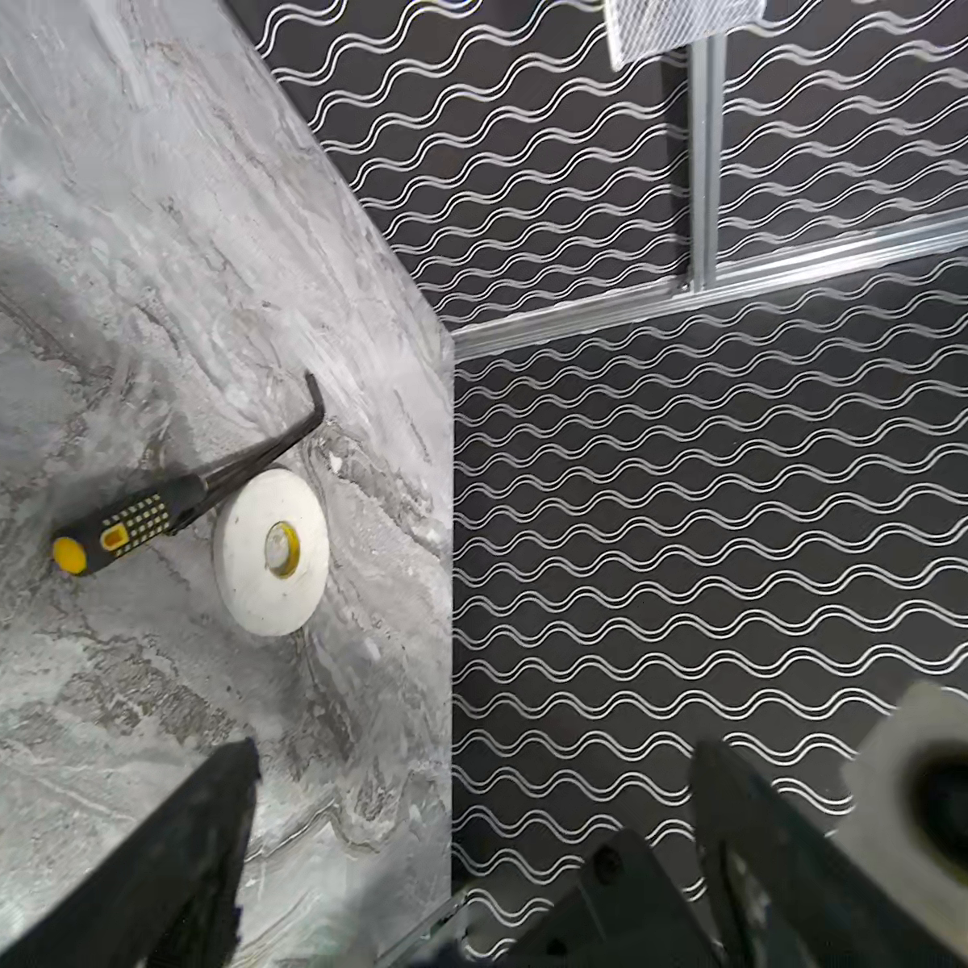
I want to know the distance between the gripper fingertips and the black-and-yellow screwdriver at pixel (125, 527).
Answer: approx. 27 cm
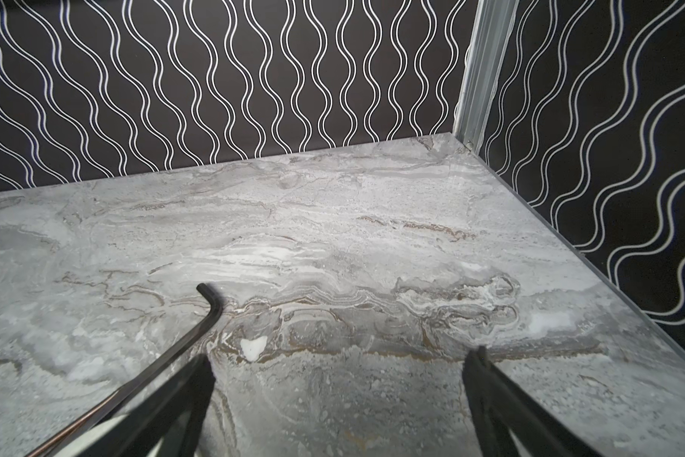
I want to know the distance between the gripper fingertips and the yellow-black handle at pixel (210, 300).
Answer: approx. 18 cm
